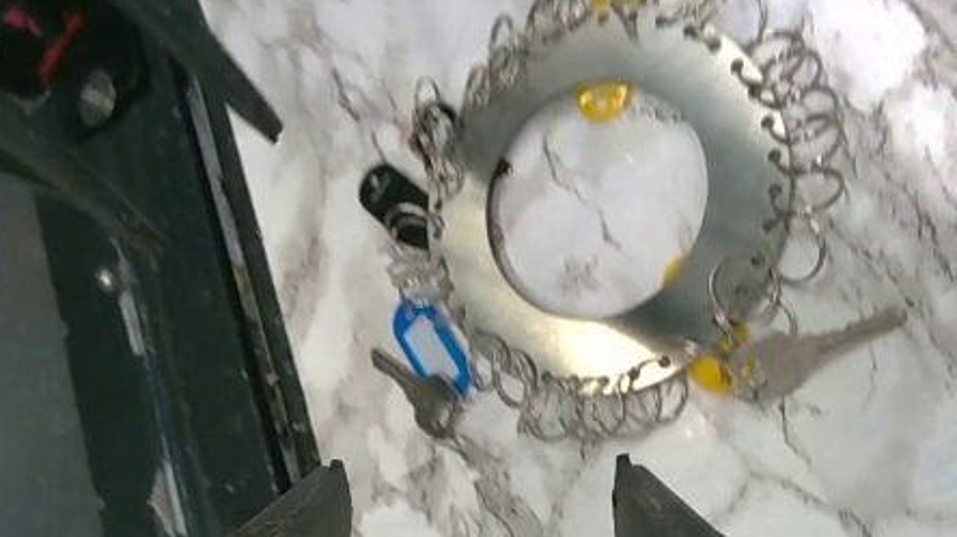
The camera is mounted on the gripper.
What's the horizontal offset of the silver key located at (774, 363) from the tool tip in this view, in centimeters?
right: 9.0

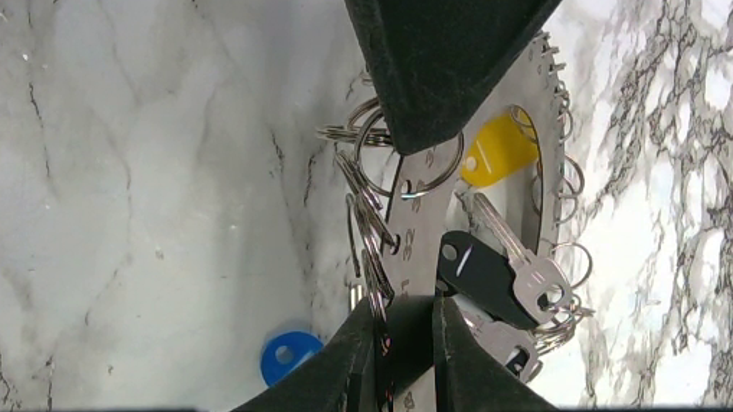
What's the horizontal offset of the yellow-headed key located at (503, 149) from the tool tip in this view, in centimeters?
right: 3.3

